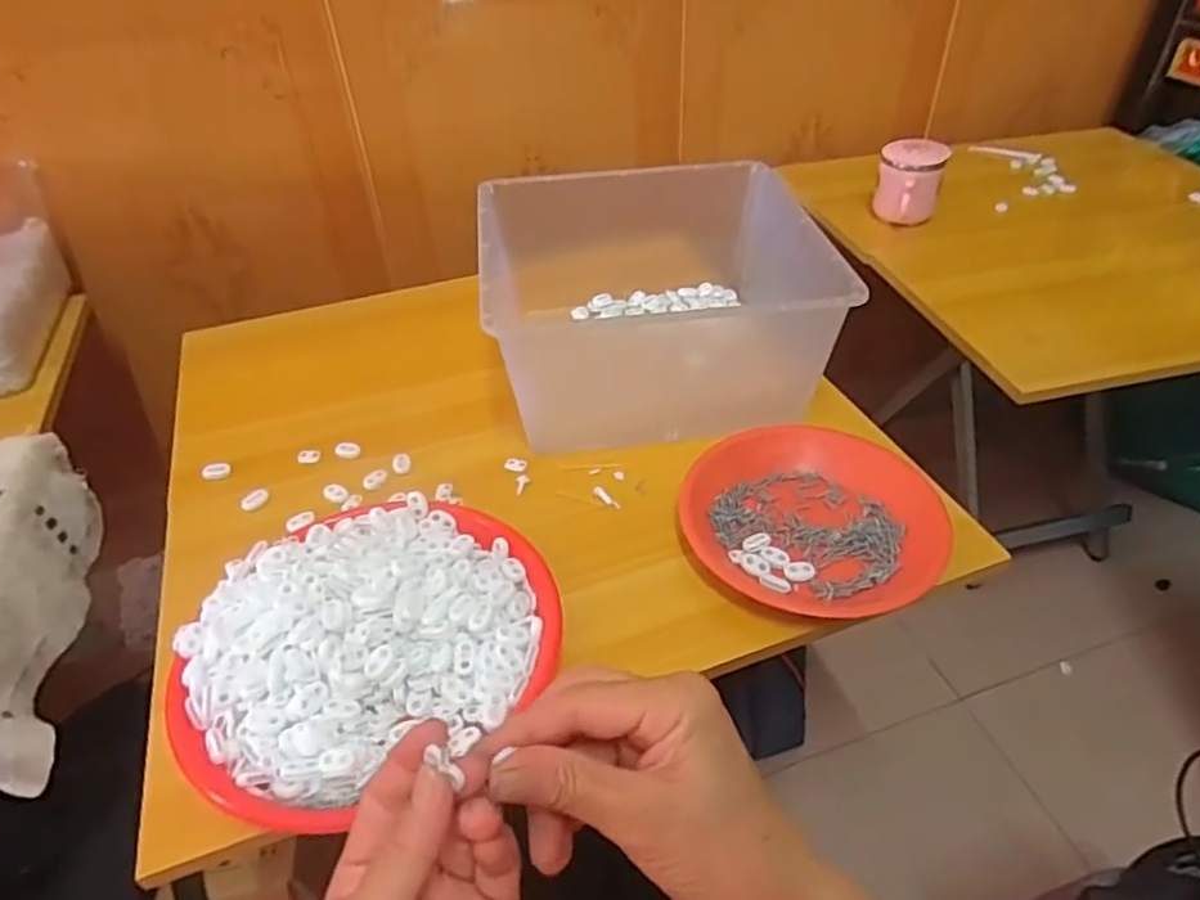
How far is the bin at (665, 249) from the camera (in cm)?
71.8
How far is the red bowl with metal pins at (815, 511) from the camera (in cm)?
58.0
